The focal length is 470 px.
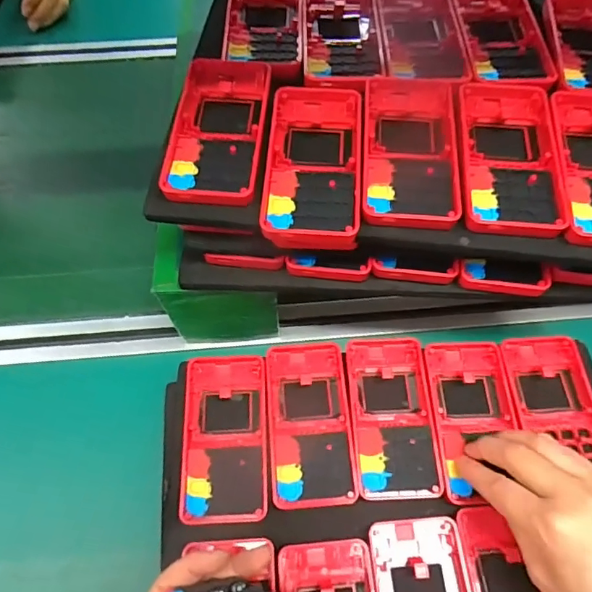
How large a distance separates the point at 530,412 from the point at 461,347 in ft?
0.232

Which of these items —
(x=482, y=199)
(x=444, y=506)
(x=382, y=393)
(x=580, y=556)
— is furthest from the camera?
(x=382, y=393)

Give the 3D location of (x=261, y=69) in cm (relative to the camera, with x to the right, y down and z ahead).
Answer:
(-2.6, -16.9, 34.7)

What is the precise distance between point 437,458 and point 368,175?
0.210 metres

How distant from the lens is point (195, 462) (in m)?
0.342

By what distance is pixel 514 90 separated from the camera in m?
0.341

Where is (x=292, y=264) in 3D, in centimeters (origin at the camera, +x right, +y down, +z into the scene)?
(-0.3, -2.3, 33.5)

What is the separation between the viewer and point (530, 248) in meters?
0.300

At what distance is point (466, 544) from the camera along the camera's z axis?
31.8cm

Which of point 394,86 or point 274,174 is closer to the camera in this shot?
point 274,174

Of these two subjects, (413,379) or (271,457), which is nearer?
(271,457)

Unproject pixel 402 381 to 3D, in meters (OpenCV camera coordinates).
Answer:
(0.087, 0.070, 0.381)

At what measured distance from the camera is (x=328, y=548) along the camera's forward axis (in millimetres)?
319

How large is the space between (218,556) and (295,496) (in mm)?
81

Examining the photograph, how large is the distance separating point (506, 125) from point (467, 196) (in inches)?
3.30

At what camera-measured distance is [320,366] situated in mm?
382

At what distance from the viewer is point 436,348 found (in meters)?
0.386

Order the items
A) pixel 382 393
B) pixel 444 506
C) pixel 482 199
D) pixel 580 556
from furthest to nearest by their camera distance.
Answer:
pixel 382 393 > pixel 444 506 > pixel 482 199 > pixel 580 556

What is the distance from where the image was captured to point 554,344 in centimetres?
38.6

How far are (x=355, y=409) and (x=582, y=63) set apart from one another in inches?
12.64

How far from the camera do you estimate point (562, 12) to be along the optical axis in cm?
40.1

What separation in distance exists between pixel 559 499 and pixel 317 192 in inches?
9.18
